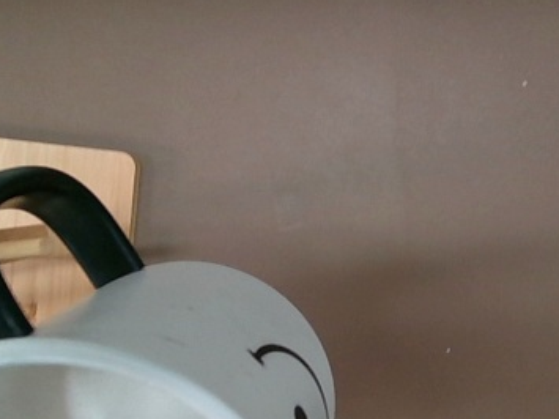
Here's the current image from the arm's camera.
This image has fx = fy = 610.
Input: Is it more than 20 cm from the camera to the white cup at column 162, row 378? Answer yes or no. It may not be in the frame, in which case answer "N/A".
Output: No.
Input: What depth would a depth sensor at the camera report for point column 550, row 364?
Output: 48.0 cm.
